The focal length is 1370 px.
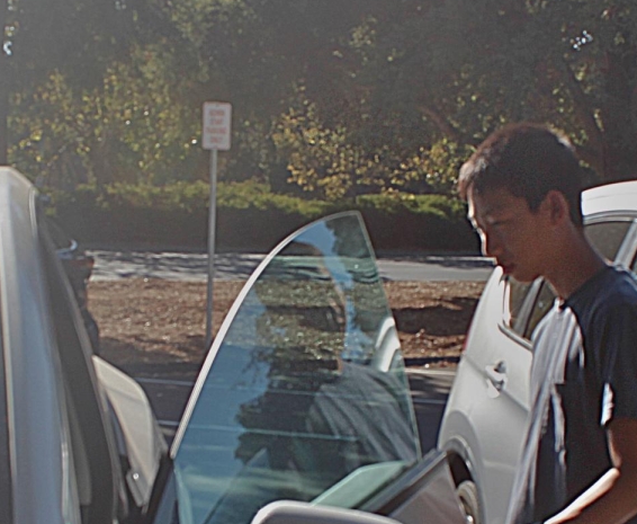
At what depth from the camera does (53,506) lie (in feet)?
5.56

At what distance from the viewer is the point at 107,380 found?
2.72 meters

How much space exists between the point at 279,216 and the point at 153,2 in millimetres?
15533

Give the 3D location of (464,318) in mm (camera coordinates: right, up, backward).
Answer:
(2062, -795, -19302)

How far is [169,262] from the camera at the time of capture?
102 ft

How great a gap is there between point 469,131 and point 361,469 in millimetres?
22023

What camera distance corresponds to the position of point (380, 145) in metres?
26.6

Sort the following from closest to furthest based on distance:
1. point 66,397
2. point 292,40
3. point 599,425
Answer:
1. point 66,397
2. point 599,425
3. point 292,40

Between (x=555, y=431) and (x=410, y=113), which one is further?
(x=410, y=113)

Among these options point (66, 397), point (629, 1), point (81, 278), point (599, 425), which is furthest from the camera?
point (629, 1)

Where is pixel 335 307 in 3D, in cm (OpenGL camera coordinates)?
(3, -8, -242)

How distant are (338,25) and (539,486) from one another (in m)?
21.4

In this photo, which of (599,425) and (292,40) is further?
(292,40)

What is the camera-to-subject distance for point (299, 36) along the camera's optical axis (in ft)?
79.5

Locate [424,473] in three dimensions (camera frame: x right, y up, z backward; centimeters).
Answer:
(19, -38, -243)

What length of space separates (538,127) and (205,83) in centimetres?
2317

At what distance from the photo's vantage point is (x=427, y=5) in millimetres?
22727

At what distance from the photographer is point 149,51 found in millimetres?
27218

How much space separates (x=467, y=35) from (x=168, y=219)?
19408 millimetres

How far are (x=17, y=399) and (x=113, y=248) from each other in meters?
34.3

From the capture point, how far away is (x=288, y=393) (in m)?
2.22

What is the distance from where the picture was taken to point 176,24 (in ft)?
85.0
